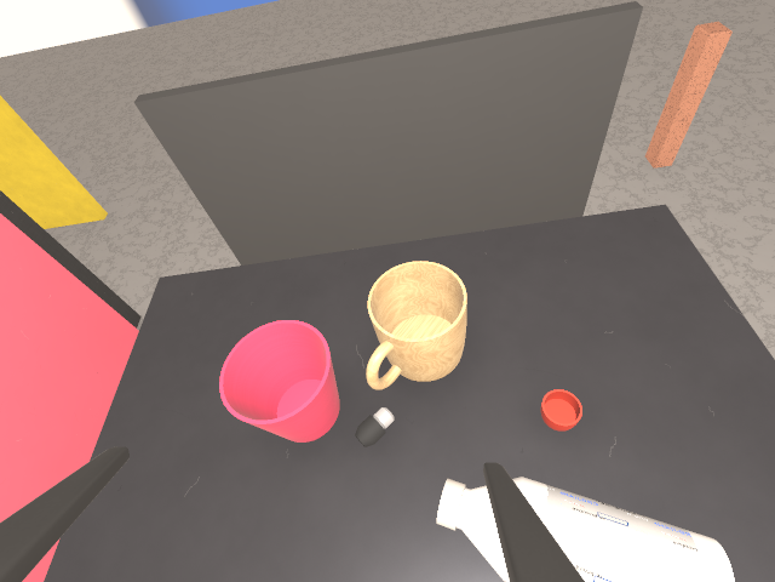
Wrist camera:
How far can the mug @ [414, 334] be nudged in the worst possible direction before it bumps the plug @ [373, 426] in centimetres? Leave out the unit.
1.5
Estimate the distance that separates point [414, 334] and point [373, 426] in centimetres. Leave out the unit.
10.4
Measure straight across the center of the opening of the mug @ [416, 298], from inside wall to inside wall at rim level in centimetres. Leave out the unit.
7.7
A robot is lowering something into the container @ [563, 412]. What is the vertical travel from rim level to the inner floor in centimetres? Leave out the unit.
1.3
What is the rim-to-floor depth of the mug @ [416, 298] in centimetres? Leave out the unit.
7.6
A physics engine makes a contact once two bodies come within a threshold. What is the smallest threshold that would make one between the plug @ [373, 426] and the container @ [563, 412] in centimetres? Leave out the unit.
12.3
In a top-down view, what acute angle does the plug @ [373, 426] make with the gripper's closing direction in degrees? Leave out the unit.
46
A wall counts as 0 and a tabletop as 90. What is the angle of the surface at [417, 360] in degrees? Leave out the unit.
2
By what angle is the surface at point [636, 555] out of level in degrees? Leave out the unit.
4
